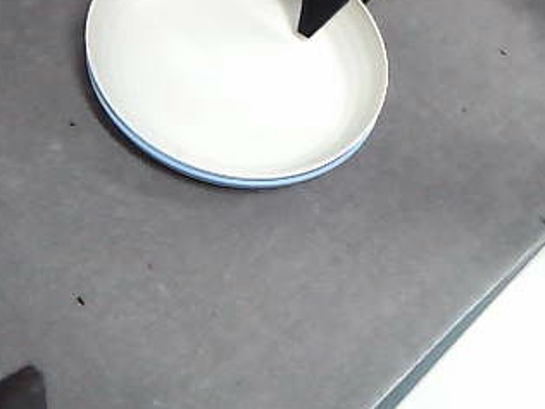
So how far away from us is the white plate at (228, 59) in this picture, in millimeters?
about 549 mm
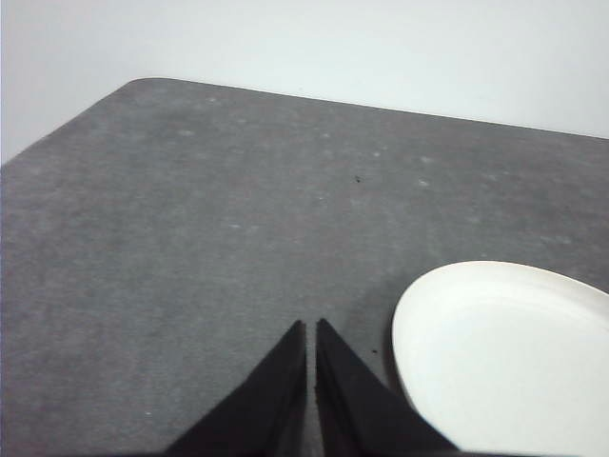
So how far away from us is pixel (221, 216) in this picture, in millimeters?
about 383 mm
